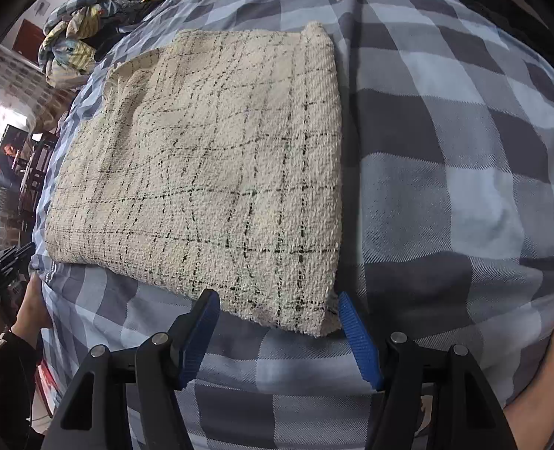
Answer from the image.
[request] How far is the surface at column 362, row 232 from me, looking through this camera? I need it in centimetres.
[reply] 13 centimetres
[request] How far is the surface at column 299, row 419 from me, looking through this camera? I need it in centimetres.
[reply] 11 centimetres
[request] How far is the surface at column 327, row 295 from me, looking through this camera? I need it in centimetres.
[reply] 11 centimetres
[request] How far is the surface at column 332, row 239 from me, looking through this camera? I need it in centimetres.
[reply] 11 centimetres
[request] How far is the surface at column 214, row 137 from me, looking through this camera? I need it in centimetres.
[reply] 16 centimetres
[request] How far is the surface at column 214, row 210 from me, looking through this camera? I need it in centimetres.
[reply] 14 centimetres
